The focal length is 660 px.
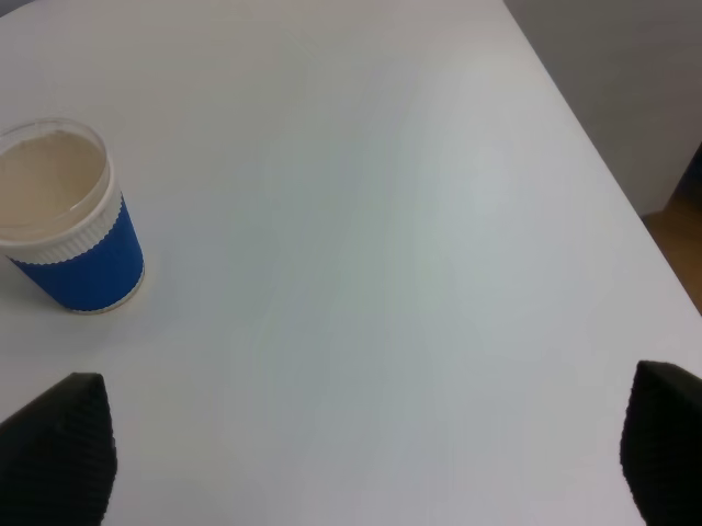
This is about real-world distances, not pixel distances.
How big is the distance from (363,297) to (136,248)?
0.469ft

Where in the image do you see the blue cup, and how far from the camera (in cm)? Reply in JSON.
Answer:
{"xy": [71, 235], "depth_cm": 33.7}

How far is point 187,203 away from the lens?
46.1 centimetres

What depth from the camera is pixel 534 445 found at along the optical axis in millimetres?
352

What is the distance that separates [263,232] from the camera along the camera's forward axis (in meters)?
0.444

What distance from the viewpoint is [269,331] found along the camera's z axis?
1.306 feet

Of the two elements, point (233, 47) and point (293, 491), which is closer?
point (293, 491)

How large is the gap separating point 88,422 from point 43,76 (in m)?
0.518

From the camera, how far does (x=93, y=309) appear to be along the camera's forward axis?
40.3 cm

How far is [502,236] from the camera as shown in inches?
17.21

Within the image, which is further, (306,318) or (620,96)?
(620,96)

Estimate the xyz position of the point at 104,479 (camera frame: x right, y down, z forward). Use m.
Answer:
(-0.043, 0.037, 0.117)

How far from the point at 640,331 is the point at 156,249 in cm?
30.5

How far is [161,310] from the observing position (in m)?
0.409

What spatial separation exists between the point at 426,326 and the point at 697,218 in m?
1.034

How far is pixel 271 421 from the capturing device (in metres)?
0.364

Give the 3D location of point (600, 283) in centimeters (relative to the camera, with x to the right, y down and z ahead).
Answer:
(15.6, 1.0, 41.3)
